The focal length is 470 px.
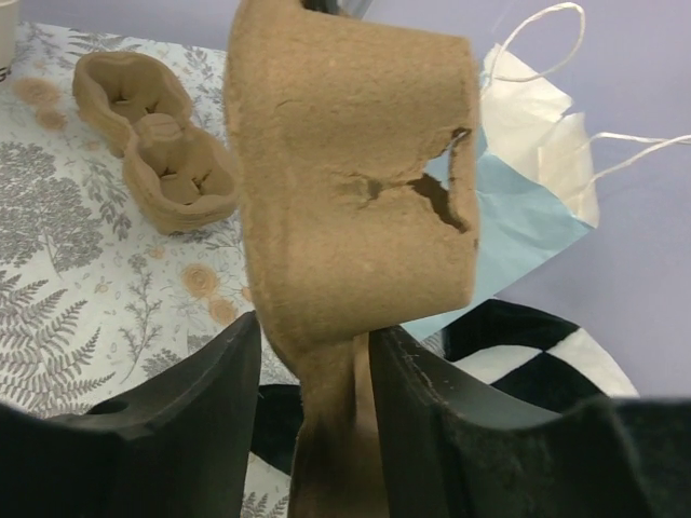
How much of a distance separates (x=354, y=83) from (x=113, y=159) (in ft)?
1.58

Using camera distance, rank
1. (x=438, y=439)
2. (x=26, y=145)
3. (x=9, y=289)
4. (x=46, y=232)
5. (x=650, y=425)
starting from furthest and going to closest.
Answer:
1. (x=26, y=145)
2. (x=46, y=232)
3. (x=9, y=289)
4. (x=438, y=439)
5. (x=650, y=425)

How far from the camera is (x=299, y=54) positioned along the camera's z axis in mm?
91

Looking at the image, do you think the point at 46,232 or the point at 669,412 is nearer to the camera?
the point at 669,412

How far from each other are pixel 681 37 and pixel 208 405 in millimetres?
582

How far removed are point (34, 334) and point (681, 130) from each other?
2.080 feet

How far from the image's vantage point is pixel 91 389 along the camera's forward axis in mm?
368

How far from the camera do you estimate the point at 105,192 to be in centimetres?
46.9

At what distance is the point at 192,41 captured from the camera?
699mm

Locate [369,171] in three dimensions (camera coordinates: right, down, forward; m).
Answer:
(0.005, -0.019, 0.102)

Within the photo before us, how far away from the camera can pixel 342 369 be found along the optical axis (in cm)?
11.8

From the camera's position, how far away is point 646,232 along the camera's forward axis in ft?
1.71

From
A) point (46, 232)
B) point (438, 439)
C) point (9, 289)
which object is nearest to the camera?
point (438, 439)

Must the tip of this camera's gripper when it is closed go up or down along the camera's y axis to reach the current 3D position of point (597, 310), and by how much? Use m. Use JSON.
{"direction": "down", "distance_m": 0.041}

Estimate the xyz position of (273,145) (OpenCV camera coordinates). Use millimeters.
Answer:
(-14, -23, 93)

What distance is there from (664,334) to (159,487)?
59.6cm

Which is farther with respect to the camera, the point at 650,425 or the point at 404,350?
the point at 404,350

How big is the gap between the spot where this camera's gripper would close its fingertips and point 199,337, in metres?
0.33

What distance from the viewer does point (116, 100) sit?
497 millimetres

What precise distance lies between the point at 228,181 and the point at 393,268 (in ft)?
1.34

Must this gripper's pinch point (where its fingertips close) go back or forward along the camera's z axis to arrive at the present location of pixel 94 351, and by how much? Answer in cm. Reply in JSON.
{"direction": "forward", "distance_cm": 23.6}

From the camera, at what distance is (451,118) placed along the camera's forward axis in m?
0.10

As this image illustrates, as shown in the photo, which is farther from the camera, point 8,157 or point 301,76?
point 8,157

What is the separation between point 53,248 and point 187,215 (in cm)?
12.6

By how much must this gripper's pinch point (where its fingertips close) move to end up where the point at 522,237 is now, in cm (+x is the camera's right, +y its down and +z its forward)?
(15.5, -3.7, 24.5)

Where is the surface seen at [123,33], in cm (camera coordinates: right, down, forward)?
(-31.0, -31.5, 63.3)

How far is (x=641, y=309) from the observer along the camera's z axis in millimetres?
533
